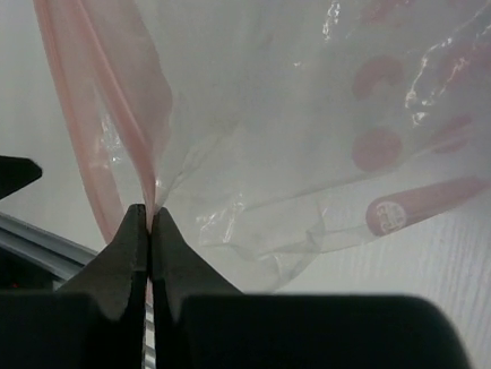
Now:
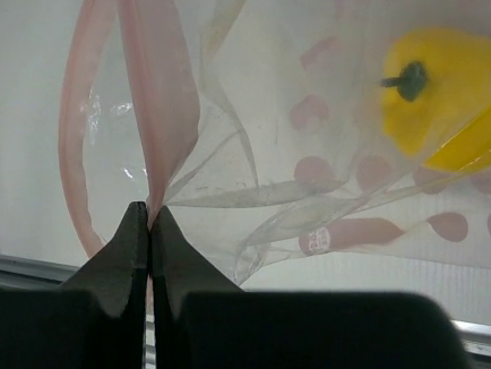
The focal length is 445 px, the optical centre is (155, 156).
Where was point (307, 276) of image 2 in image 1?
hidden
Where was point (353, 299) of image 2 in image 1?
on the gripper
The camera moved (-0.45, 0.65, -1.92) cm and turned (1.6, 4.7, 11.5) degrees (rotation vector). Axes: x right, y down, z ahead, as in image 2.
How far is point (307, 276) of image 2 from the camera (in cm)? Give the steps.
In image 1: hidden, so can't triangulate
Estimated depth ≈ 37.2 cm
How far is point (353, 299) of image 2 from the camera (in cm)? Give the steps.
In image 1: it moves with the camera, so can't triangulate
Estimated depth ≈ 3.3 cm
